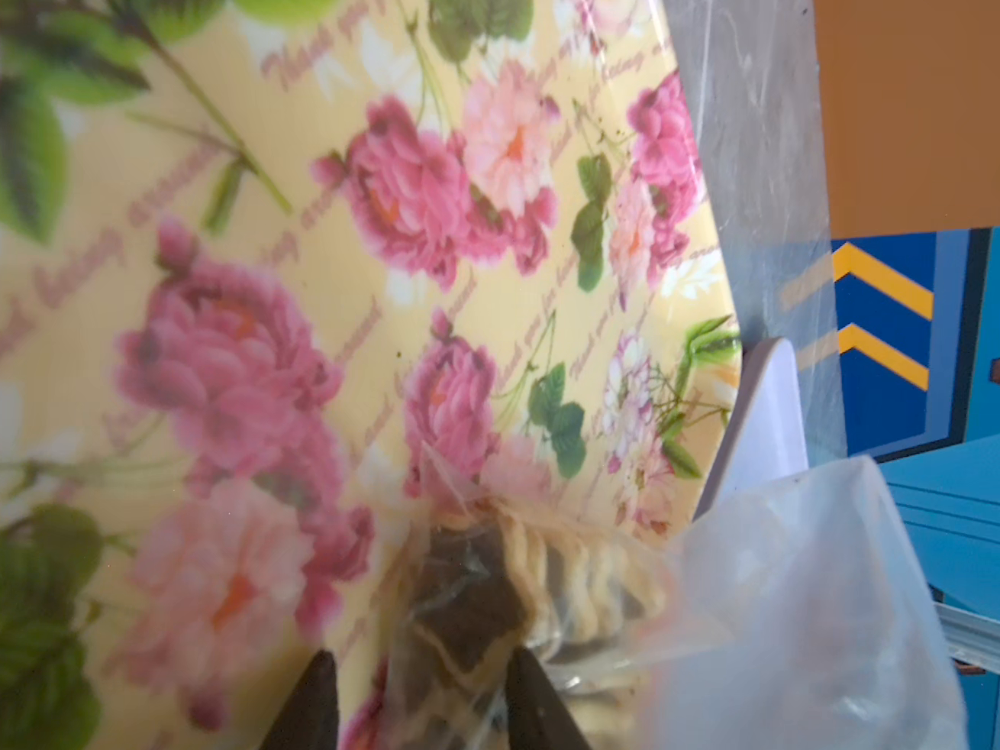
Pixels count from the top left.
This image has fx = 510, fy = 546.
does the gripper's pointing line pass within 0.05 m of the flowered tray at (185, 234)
No.
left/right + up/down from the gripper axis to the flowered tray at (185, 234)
Left 0.036 m, up 0.073 m.
